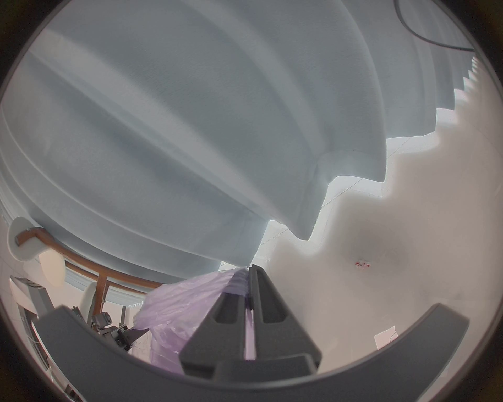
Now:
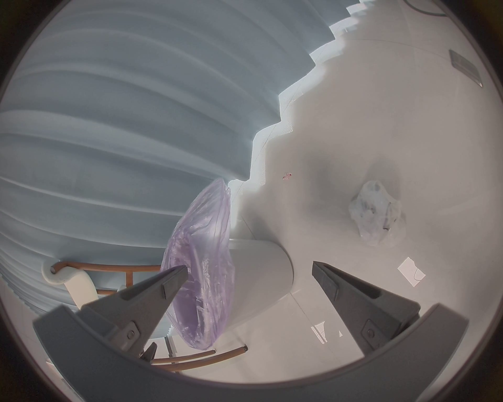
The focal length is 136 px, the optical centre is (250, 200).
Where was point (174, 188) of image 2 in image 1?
[194, 210]
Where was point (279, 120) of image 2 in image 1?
[382, 179]
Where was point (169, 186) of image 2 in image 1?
[187, 205]
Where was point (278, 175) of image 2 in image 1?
[348, 253]
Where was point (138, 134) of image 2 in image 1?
[153, 97]
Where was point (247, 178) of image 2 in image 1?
[306, 237]
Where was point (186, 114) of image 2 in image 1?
[267, 102]
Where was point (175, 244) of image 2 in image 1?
moved
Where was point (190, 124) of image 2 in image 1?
[269, 124]
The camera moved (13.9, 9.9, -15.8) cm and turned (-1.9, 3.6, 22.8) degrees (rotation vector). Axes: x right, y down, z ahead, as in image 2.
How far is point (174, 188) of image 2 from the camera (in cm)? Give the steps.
Match in image 1: (194, 210)
Lens distortion: too large to triangulate
Estimated depth ≈ 41.3 cm
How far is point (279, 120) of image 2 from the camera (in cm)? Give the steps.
Match in image 1: (382, 179)
Lens distortion: too large to triangulate
Estimated depth ≈ 39.5 cm
